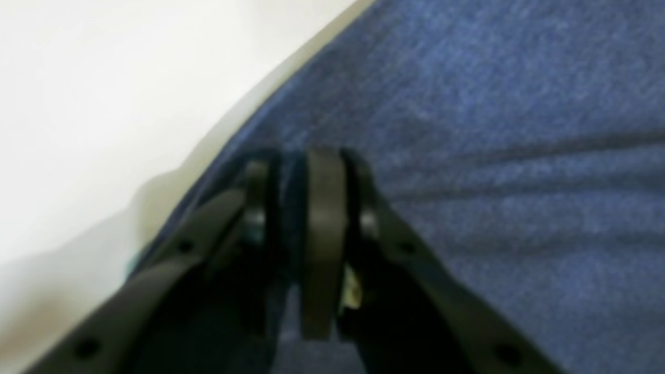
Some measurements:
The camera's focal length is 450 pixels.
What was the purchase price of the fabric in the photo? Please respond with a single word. Unknown
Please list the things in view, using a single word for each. Fabric, gripper, surface
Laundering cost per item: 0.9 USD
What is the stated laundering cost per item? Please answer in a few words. 0.9 USD per item
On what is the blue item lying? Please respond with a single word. Surface
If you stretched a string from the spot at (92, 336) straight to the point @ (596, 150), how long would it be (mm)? ~152 millimeters
